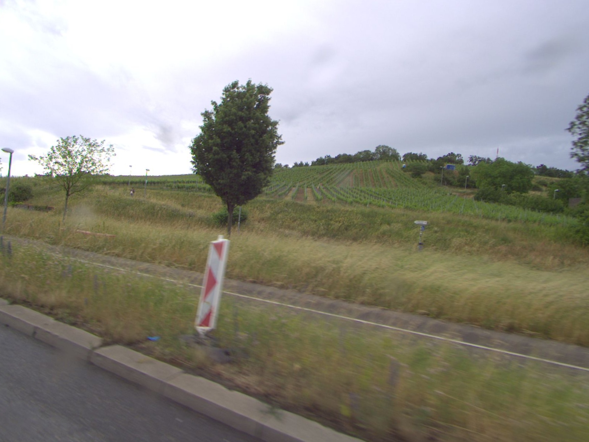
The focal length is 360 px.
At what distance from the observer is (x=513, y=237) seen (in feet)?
103

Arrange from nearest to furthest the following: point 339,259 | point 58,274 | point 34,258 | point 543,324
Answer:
1. point 58,274
2. point 34,258
3. point 543,324
4. point 339,259

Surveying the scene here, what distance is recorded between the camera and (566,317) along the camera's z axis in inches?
323

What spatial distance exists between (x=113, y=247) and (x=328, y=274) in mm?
8567

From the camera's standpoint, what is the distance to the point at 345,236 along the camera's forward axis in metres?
33.5

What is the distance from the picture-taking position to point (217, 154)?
1467 centimetres

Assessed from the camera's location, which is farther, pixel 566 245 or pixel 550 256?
pixel 566 245

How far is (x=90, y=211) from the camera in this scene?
36.3 metres

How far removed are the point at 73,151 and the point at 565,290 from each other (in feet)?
75.9

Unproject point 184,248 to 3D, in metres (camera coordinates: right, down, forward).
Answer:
(-4.04, 0.95, 13.15)

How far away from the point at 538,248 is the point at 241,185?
2632 cm

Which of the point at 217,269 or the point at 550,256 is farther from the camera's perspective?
the point at 550,256

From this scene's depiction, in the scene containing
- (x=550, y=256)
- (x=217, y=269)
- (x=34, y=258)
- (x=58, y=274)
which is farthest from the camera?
(x=550, y=256)

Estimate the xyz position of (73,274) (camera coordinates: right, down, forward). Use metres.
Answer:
(-3.79, 0.88, 6.01)

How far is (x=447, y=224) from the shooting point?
3404 centimetres

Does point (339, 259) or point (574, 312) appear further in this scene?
point (339, 259)

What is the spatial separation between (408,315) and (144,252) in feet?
30.4

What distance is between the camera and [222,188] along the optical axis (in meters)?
15.4

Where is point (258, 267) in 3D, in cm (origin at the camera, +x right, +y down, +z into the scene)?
(-111, 138, 1118)

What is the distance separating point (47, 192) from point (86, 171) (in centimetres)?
3220

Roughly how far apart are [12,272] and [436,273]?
404 inches

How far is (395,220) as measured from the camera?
35.2 meters

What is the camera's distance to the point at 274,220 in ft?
127
